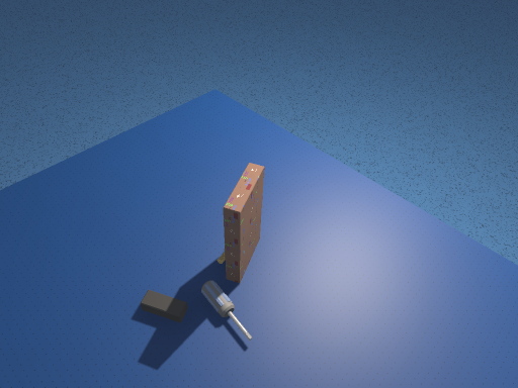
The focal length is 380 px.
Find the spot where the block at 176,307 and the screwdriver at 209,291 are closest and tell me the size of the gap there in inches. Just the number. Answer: 1.1
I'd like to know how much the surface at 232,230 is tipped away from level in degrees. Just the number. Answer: 90
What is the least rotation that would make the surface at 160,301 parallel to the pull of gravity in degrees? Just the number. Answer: 90
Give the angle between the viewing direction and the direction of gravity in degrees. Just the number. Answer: 44
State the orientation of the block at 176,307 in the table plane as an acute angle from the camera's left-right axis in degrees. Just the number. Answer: 18
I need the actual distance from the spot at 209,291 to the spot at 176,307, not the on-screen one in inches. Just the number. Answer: 2.0
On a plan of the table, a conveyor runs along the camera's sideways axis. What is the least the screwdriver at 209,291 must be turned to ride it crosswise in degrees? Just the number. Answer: 42
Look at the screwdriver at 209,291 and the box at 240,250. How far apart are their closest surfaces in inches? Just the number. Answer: 0.8
